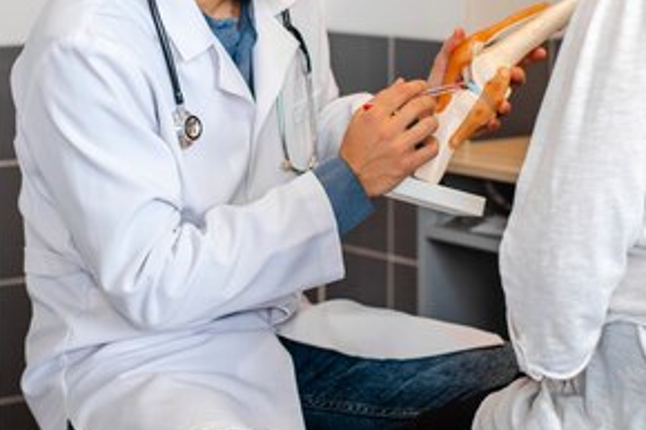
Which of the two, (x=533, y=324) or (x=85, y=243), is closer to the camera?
(x=533, y=324)

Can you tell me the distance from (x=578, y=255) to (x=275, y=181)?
771mm

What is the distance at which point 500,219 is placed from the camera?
12.6 feet

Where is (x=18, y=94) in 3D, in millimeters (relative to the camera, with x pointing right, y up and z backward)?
(-400, 158, -2570)

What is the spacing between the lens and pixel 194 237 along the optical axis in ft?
8.13

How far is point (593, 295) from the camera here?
2024 mm

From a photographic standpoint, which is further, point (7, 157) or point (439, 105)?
point (7, 157)

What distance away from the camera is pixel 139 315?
96.7 inches

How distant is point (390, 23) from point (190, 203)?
5.83 feet

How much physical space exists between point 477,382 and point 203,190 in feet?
1.54

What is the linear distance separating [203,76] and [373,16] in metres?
1.78

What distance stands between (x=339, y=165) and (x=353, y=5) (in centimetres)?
188

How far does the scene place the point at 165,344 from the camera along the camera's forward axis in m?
2.57

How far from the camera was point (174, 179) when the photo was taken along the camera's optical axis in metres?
2.51

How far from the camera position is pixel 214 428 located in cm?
240

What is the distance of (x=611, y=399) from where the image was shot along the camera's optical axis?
2.13 metres

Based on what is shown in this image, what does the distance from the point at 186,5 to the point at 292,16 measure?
0.25m

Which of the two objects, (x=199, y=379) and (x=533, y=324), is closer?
(x=533, y=324)

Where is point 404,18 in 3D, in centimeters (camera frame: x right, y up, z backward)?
(18, 43, -426)

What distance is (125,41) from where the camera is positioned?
250cm

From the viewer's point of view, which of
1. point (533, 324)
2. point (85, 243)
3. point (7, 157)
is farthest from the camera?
point (7, 157)

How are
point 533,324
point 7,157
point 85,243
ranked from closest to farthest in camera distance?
point 533,324, point 85,243, point 7,157

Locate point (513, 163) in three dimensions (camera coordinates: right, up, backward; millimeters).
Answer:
(369, 100, -3813)
